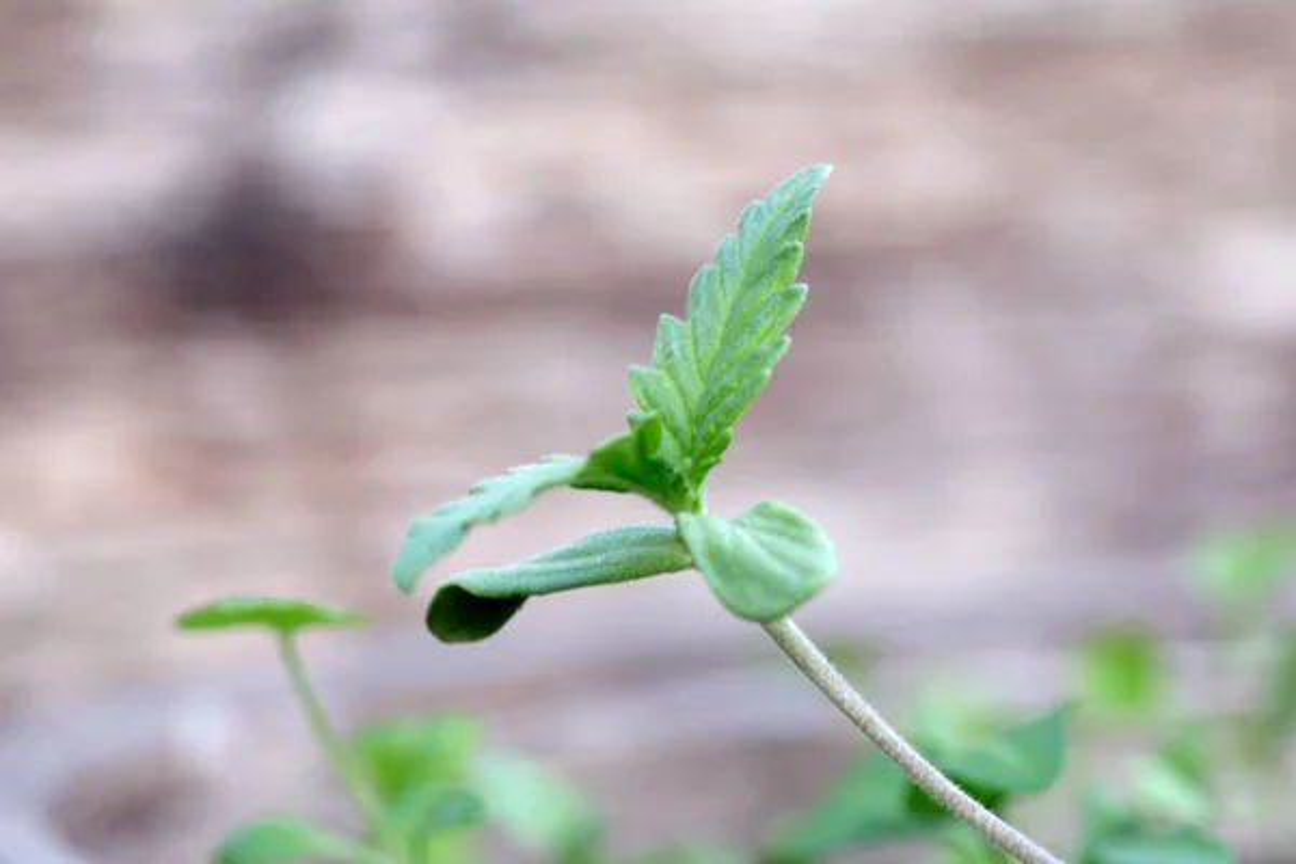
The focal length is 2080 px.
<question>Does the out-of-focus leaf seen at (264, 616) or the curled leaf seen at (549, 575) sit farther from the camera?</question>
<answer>The out-of-focus leaf</answer>
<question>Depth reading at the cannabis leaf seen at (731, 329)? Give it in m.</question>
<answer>0.150m</answer>
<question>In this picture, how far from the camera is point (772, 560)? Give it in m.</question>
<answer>0.132m</answer>
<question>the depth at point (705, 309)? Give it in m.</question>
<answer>0.154m</answer>
